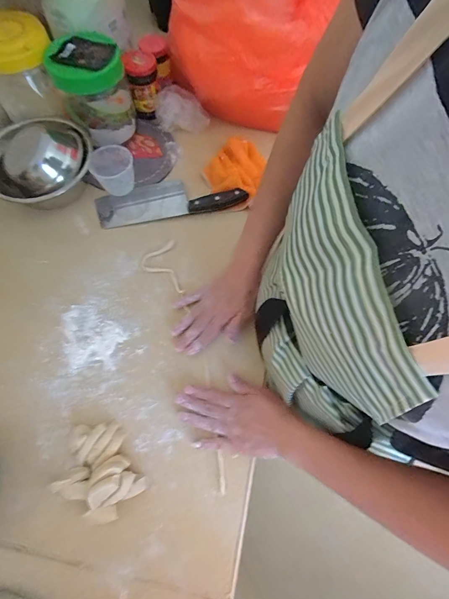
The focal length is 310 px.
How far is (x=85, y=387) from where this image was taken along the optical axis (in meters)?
0.446

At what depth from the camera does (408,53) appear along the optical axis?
0.161 metres

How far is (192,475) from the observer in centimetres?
40.8

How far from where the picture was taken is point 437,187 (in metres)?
0.159

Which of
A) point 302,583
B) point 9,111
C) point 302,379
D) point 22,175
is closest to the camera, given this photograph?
point 302,379

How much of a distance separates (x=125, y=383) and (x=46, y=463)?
138 millimetres

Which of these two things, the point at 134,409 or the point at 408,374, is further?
the point at 134,409

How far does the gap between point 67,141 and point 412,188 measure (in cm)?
57.4

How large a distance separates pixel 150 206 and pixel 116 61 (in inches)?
9.32

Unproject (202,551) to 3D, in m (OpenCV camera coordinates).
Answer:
(-0.027, 0.310, 0.377)

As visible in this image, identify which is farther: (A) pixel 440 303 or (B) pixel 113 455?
(B) pixel 113 455

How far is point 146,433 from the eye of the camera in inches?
16.72

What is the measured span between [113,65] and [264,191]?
35.8cm

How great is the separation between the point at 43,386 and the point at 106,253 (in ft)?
0.753

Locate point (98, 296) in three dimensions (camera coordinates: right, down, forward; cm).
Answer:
(-20.6, -0.4, 50.1)

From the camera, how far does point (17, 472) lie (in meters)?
0.405

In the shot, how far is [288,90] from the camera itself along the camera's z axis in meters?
0.542

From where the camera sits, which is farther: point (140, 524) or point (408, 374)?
point (140, 524)

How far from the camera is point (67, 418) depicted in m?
0.430

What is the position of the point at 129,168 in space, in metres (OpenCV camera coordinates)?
(-0.164, -0.228, 0.531)

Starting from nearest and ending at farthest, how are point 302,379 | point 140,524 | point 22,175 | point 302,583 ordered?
point 302,379
point 140,524
point 22,175
point 302,583

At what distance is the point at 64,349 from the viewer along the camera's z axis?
0.465 m

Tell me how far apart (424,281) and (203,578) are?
42.1 centimetres
